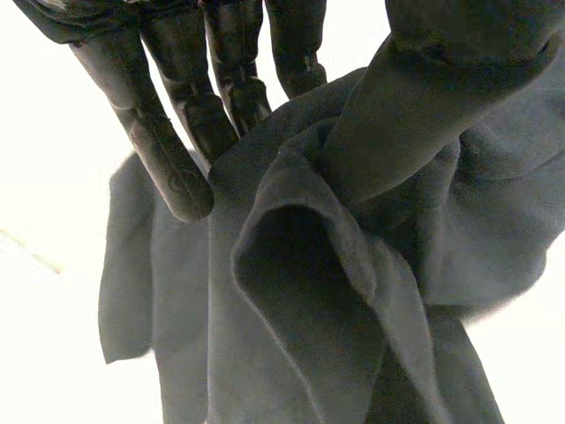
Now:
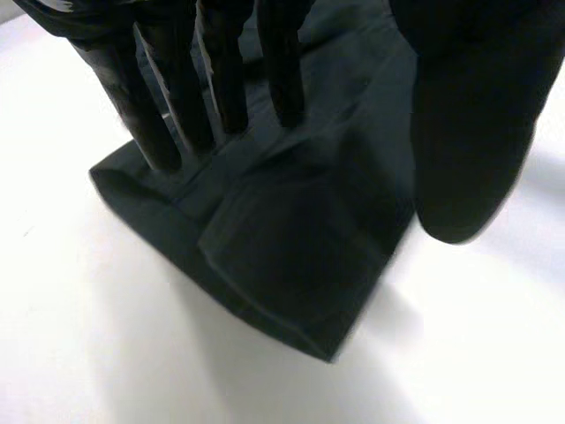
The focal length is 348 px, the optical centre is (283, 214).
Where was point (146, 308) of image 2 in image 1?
out of view
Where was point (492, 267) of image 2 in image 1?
out of view
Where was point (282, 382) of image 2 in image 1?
out of view
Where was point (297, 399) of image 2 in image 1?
out of view
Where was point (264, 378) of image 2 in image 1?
out of view
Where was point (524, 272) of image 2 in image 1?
out of view
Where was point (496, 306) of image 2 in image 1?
out of view
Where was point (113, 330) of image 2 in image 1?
out of view
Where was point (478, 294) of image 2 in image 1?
out of view
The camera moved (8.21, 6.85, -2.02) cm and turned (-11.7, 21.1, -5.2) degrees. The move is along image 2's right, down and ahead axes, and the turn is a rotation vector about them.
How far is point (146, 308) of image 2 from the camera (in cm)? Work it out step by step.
Same point in image 1: out of view, so can't triangulate
Estimated depth ≈ 21.7 cm
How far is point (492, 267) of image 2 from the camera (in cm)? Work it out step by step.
Same point in image 1: out of view, so can't triangulate
Estimated depth ≈ 19.9 cm
